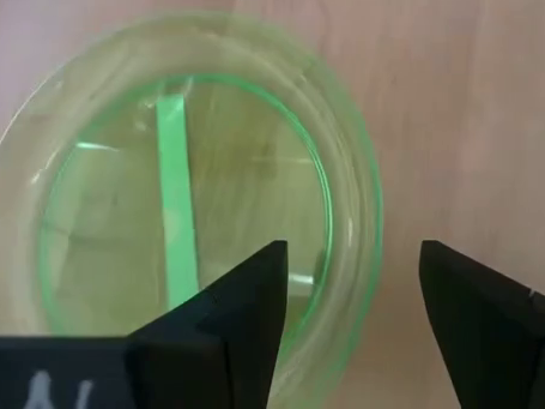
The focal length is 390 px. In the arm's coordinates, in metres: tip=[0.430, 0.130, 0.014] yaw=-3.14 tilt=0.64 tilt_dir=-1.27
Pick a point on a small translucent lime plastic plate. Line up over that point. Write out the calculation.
Small translucent lime plastic plate: pixel (186, 155)
Going straight down, the gripper lands at: (363, 269)
Gap right in the picture ≈ -0.066 m
Gap up in the picture ≈ 0.043 m
Picture right, in the arm's axes = (cos(yaw), sin(yaw)) = (cos(-3.14), sin(-3.14)) = (-1.000, -0.002)
Picture up, in the arm's axes = (-sin(yaw), cos(yaw)) = (0.002, -1.000)
Move = gap right × picture right + gap up × picture up = -0.066 × (-1.000, -0.002) + 0.043 × (0.002, -1.000) = (0.066, -0.043) m
Goal = tip + move = (0.430, 0.130) + (0.066, -0.043) = (0.496, 0.087) m
Distance to move = √(0.066² + (-0.043)²) = 0.079 m
Lined up to begin with (within 0.02 m)? 0.079 ≥ 0.02, so no
